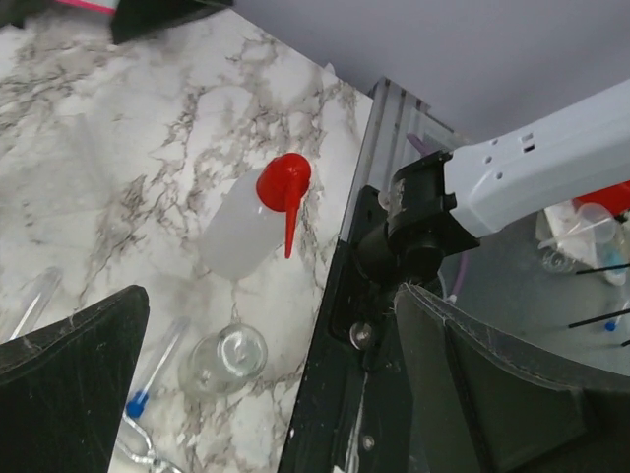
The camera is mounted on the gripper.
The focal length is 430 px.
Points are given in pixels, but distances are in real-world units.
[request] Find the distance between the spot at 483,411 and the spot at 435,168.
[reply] 31.3 cm
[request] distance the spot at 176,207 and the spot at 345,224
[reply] 19.0 cm
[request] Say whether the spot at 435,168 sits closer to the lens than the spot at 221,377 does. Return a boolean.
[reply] false
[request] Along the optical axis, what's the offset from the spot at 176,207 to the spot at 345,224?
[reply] 9.6 cm
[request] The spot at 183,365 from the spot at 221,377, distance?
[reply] 7.8 cm
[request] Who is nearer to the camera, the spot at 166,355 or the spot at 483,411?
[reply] the spot at 483,411
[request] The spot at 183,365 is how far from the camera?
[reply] 33.9 cm
